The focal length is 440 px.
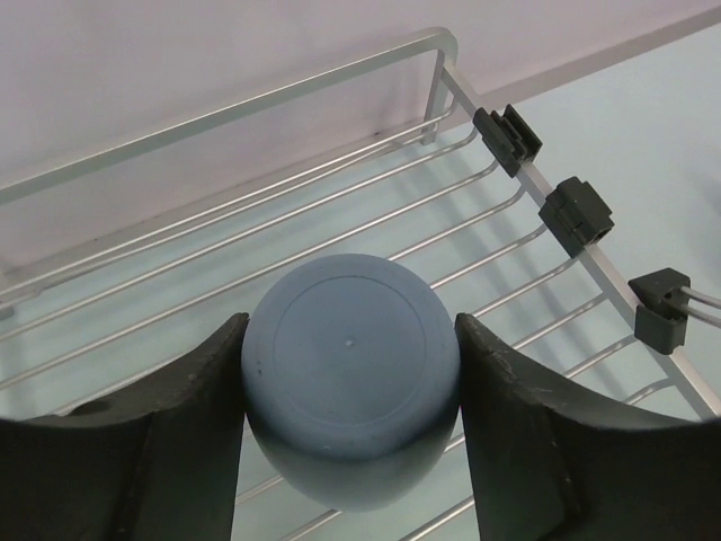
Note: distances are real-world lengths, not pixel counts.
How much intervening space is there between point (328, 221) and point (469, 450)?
0.635 ft

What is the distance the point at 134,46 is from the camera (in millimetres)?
200

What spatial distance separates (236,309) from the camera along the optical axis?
0.262 m

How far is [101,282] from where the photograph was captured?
267 mm

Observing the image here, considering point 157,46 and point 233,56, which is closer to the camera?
point 157,46

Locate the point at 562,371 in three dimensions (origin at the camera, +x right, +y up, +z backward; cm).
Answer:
(11.5, -5.6, -25.3)

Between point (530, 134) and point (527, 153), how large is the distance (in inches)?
0.41

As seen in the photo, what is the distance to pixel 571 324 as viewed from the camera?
0.265 meters

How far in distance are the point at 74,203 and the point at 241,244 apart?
98mm

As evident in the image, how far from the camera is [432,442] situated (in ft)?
0.350

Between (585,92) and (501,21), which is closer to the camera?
(501,21)

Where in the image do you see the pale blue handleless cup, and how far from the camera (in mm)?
(349, 378), 104 mm

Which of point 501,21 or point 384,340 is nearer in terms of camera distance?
point 384,340

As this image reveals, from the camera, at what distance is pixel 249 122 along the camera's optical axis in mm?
266

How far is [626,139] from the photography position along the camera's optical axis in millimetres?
327

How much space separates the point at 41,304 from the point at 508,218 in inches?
11.71

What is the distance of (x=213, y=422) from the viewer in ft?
0.329

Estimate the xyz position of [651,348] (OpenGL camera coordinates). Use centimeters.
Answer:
(13.0, -3.4, -19.8)
